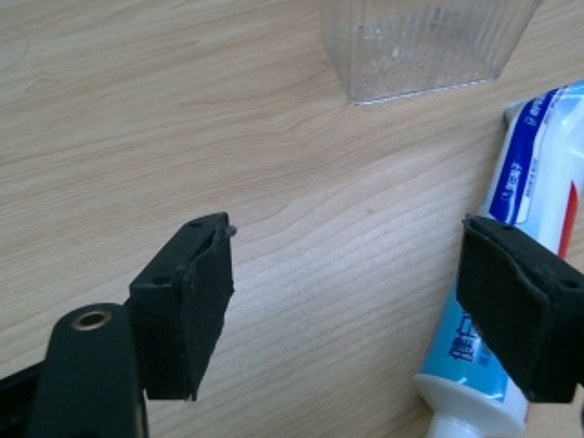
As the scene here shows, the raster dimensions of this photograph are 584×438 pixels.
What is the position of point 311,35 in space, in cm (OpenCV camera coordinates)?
(1.4, -12.8, 27.5)

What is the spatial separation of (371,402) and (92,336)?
12.4 cm

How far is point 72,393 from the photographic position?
0.173 feet

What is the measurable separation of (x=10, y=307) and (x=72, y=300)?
0.028 metres

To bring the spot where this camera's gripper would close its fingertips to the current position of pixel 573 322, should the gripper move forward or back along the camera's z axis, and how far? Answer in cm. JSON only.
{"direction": "back", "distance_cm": 4.8}

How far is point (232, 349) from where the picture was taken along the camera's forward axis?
16.9cm

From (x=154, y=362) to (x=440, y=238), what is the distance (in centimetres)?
15.4

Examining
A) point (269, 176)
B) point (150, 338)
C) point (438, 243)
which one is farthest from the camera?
point (269, 176)

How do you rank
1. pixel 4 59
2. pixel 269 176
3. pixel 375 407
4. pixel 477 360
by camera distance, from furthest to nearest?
pixel 4 59, pixel 269 176, pixel 375 407, pixel 477 360

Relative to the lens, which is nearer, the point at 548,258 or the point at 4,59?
the point at 548,258

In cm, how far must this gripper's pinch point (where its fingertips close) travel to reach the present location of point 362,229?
8.5

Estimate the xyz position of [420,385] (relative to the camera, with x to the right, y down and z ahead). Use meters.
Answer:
(0.045, 0.058, 0.136)

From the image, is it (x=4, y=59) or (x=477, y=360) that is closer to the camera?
(x=477, y=360)

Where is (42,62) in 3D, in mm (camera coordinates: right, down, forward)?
(-168, -105, 273)

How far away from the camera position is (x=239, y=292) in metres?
0.182

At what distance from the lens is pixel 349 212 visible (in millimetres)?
200

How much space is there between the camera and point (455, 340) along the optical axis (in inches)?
5.16

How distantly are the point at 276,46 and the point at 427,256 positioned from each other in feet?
0.580

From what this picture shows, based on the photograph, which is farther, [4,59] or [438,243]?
[4,59]

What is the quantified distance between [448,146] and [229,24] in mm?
180

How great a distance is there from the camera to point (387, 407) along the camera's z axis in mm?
154

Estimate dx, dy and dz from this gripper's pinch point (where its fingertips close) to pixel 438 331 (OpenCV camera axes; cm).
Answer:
(3.8, 3.3, 2.6)

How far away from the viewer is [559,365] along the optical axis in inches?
2.64

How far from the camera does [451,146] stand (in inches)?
8.61

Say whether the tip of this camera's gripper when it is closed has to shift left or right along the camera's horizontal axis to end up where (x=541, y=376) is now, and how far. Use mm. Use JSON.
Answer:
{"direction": "right", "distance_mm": 30}

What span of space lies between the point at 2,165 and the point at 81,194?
0.055 metres

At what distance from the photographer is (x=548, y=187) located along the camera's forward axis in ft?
0.529
